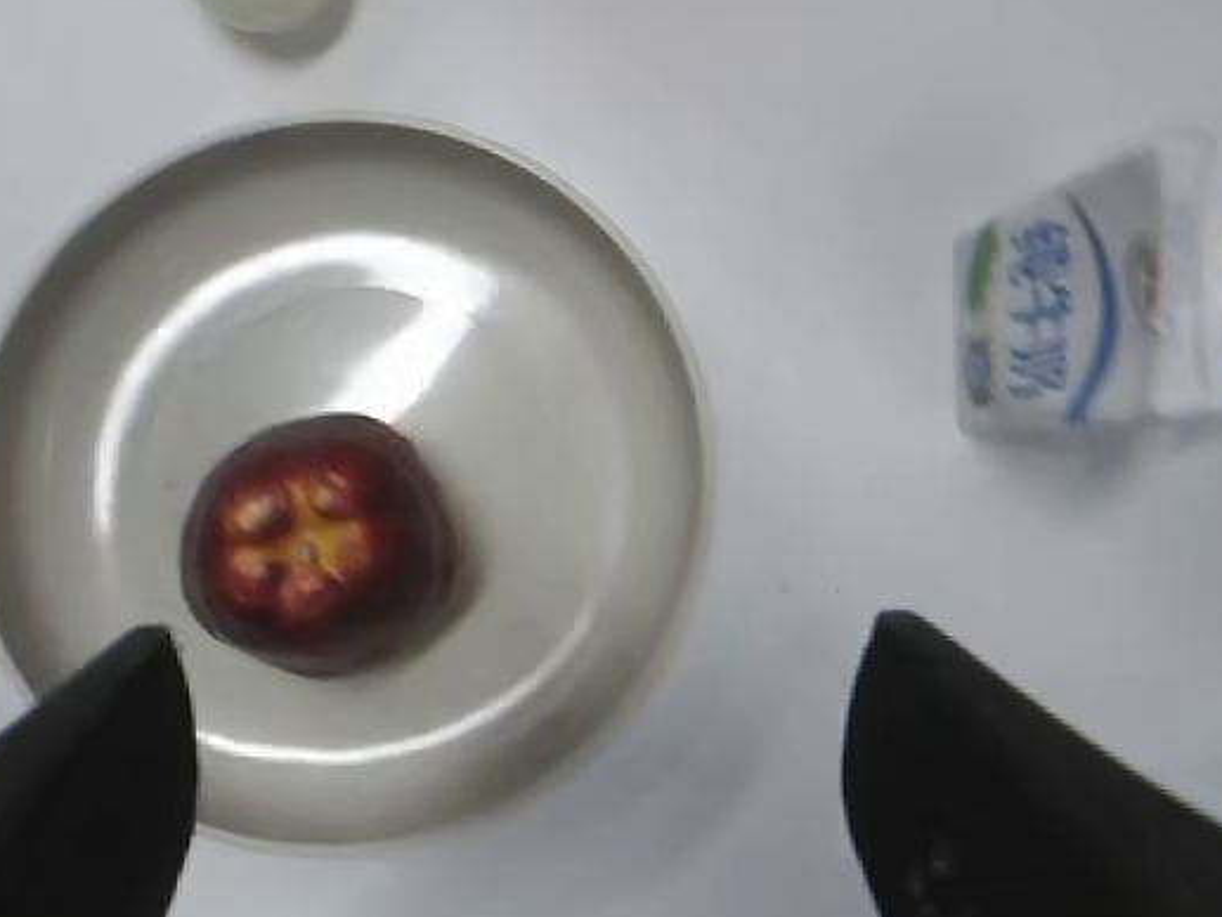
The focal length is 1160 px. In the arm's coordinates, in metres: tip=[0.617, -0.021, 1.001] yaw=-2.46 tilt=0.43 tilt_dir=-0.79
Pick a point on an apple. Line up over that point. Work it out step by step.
Apple: pixel (315, 540)
Spot straight below the gripper: (550, 564)
Error right in the image: about -0.056 m
Error up in the image: about 0.010 m
Image right, in the arm's axes = (cos(yaw), sin(yaw)) = (cos(-2.46), sin(-2.46)) = (-0.777, -0.630)
Image up, in the arm's axes = (-sin(yaw), cos(yaw)) = (0.630, -0.777)
Move = error right * image right + error up * image up = -0.056 * (-0.777, -0.630) + 0.010 * (0.630, -0.777) = (0.050, 0.028) m
New position = tip + move = (0.617, -0.021) + (0.050, 0.028) = (0.667, 0.007) m
Length of the move = sqrt(0.050^2 + 0.028^2) = 0.057 m
Lined up to begin with (within 0.02 m)? 0.057 >= 0.02, so no
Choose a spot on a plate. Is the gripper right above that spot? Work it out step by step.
Plate: pixel (596, 303)
Spot straight below the gripper: (550, 564)
Error right in the image: about 0.013 m
Error up in the image: about 0.073 m
Image right, in the arm's axes = (cos(yaw), sin(yaw)) = (cos(-2.46), sin(-2.46)) = (-0.777, -0.630)
Image up, in the arm's axes = (-sin(yaw), cos(yaw)) = (0.630, -0.777)
Move = error right * image right + error up * image up = 0.013 * (-0.777, -0.630) + 0.073 * (0.630, -0.777) = (0.036, -0.065) m
New position = tip + move = (0.617, -0.021) + (0.036, -0.065) = (0.653, -0.086) m
Length of the move = sqrt(0.036^2 + (-0.065)^2) = 0.074 m
Lined up (within 0.02 m)? 0.074 >= 0.02, so no
